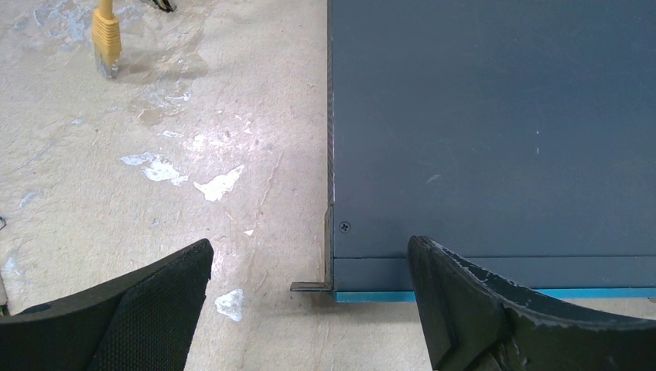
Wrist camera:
Between the spot at (353, 288) and the spot at (561, 144), the object deeper in the scene is the spot at (561, 144).
The spot at (480, 199) is at a depth of 6.6 inches.
The camera is separated from the spot at (154, 243) by 7.5 inches.
The z-distance from the camera to the spot at (27, 127) is 7.9 inches.
Measured from the camera, the spot at (558, 102) is 7.3 inches away.
The estimated depth of the spot at (361, 49) from the camera is 7.2 inches.
